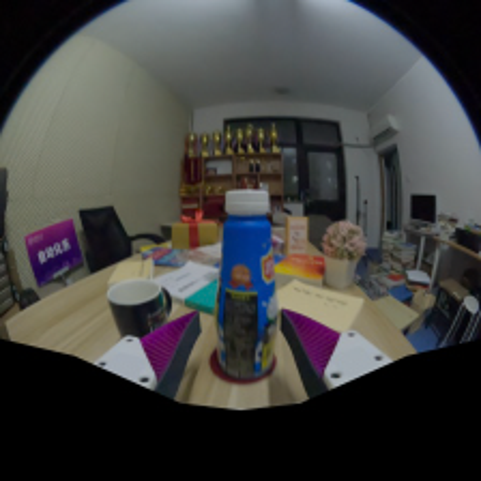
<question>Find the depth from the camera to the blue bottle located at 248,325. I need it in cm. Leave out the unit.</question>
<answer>15.5</answer>
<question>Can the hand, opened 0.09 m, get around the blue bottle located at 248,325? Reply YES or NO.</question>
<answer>YES</answer>
